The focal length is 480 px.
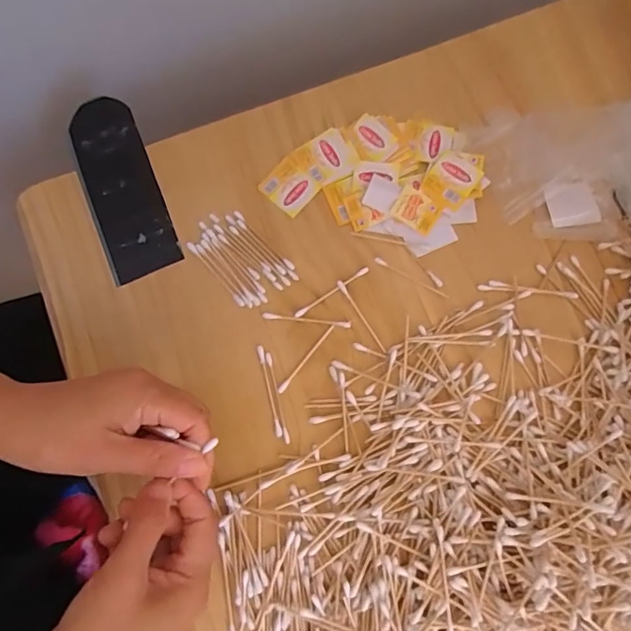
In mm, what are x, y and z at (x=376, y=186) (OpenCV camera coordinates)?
(54, -111, 409)

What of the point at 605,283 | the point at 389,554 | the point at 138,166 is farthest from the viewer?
the point at 138,166

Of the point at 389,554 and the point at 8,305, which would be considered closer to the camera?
the point at 389,554

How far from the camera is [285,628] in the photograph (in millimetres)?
339

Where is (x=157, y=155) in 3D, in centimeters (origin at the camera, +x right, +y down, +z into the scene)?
(-14.3, -14.7, 44.5)

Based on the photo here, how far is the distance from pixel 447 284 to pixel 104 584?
0.309 meters

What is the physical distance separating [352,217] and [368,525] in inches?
9.62

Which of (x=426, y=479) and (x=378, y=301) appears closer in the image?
(x=426, y=479)

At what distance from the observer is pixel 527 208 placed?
1.313 feet

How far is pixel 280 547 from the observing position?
0.353 metres

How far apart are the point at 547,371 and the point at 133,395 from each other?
0.306 metres

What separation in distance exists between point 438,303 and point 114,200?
0.964 ft

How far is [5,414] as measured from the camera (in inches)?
10.30

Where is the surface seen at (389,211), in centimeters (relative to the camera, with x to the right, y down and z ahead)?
(6.4, -8.8, 40.4)

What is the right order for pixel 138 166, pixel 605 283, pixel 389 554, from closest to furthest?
pixel 389 554 → pixel 605 283 → pixel 138 166

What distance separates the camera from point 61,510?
0.448 metres

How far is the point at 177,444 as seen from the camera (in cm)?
28.3

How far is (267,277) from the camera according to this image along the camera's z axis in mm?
399

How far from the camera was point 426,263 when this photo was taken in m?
0.402

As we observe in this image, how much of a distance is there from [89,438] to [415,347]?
23.7 centimetres

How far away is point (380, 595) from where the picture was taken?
33.2 cm

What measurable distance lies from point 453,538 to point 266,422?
0.522ft

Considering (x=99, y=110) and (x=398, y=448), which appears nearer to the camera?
(x=398, y=448)
